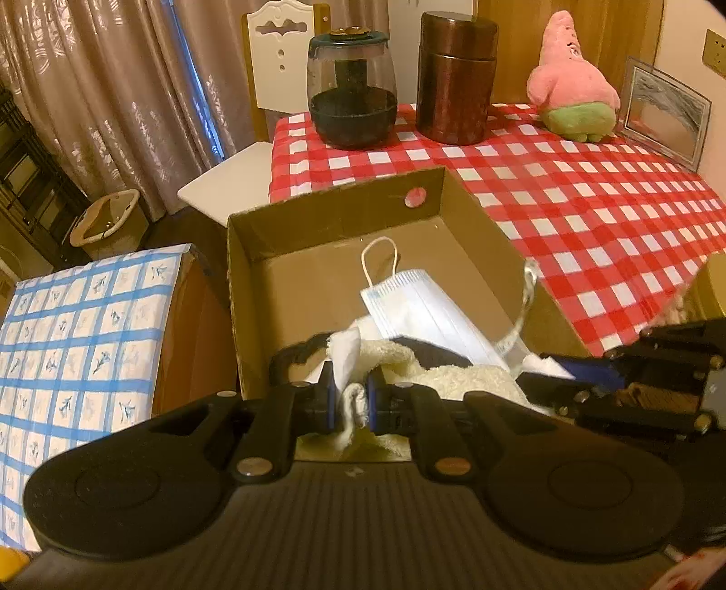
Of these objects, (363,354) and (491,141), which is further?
(491,141)

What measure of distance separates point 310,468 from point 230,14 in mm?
1463

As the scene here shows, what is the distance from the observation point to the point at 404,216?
1.116 feet

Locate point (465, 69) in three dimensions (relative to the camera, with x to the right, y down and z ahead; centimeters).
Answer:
(14.8, -29.0, 36.4)

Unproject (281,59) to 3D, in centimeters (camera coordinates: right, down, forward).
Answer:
(-22.6, -71.1, 86.2)

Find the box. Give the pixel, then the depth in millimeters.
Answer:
(254,254), 316 millimeters

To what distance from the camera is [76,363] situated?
0.582 m

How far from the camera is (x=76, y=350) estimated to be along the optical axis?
60.4 centimetres

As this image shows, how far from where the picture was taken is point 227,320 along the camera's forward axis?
1019 millimetres

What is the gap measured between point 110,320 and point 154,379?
22.2cm

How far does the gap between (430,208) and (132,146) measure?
5.233 feet

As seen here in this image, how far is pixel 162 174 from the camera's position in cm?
142.9

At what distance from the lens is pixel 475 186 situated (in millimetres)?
389

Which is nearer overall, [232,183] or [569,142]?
[569,142]

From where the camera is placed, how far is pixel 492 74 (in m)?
0.381

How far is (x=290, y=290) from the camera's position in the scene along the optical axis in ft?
1.004

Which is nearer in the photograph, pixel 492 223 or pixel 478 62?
pixel 492 223

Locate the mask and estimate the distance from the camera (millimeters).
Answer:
(422, 309), 242 millimeters

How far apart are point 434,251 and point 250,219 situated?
176 mm
